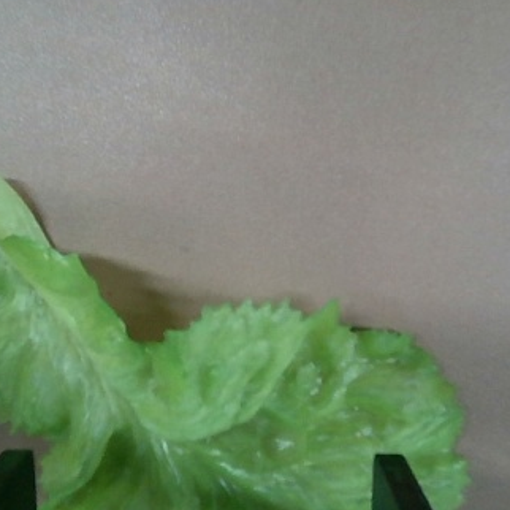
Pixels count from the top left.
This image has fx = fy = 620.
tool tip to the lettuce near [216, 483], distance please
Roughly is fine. Distance is 1 cm.
